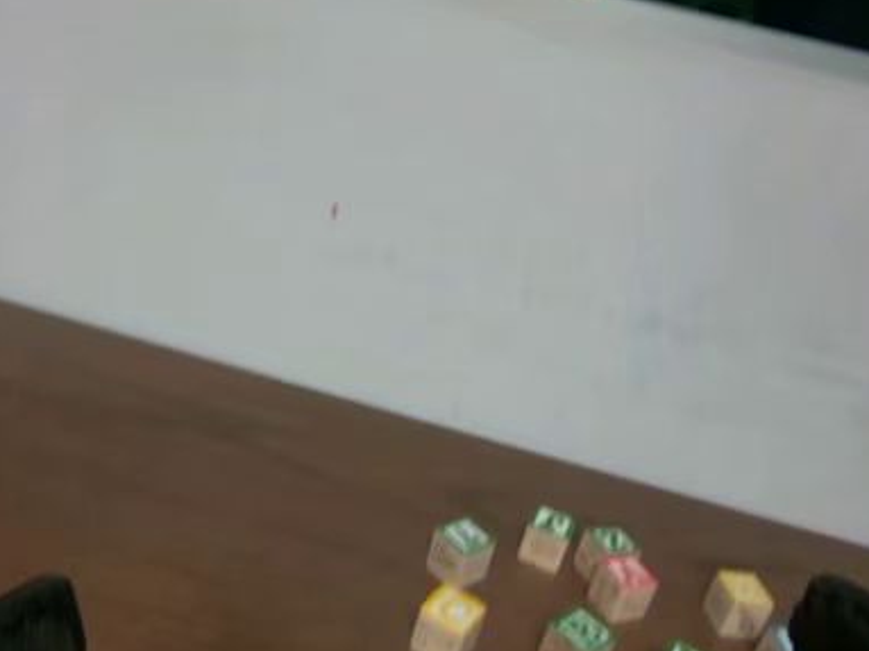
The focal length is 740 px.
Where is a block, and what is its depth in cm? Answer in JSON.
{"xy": [450, 618], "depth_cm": 41.3}
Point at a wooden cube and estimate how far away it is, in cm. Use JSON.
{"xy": [736, 604], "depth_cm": 48.5}
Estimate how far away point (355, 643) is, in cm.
42.1
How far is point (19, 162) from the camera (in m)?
0.658
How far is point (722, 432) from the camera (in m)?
0.633
